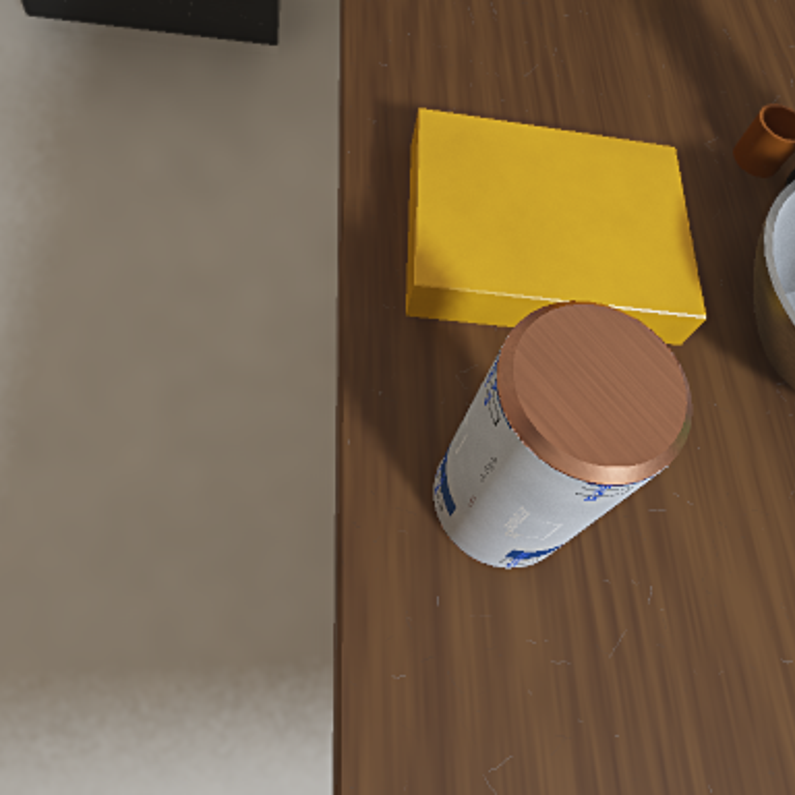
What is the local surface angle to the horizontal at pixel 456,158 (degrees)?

0 degrees

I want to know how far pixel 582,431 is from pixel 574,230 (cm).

18.8 cm

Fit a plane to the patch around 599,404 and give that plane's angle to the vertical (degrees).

90 degrees

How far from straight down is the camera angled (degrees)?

27 degrees

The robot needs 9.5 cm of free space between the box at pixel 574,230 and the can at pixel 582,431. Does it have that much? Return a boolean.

False

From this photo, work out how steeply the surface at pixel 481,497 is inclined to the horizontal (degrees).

90 degrees

